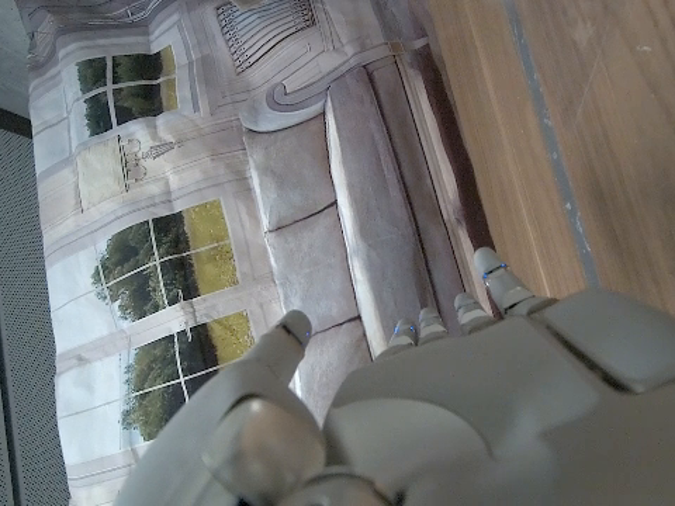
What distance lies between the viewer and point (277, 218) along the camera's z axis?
0.588m

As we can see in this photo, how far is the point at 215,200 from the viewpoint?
60.8 cm

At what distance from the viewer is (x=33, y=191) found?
136.6 cm

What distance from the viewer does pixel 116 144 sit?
661mm

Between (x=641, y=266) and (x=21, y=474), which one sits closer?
(x=641, y=266)

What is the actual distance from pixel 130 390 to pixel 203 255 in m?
0.248

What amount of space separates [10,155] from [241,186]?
129.8 cm

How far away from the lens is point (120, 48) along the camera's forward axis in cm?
73.2

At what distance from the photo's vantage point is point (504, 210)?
0.380 metres

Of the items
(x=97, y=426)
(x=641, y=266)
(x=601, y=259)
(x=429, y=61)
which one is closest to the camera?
(x=641, y=266)

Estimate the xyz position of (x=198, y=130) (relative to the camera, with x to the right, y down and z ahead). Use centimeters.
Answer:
(-25.6, -21.3, 63.6)

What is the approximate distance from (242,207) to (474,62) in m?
0.433

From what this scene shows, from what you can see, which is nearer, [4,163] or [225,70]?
[225,70]

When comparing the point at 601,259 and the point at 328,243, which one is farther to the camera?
the point at 328,243

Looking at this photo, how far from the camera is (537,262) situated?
313 mm

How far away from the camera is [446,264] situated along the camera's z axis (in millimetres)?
472

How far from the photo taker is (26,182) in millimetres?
1359

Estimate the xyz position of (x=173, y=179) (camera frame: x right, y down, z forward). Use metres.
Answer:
(-0.296, -0.124, 0.624)

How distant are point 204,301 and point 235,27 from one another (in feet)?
1.636

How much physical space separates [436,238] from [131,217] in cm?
54.6

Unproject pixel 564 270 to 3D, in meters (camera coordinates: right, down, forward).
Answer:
(0.204, 0.014, 0.257)

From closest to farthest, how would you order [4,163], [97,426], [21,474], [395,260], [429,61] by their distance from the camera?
[395,260], [429,61], [97,426], [21,474], [4,163]

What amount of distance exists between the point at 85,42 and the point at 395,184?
722mm
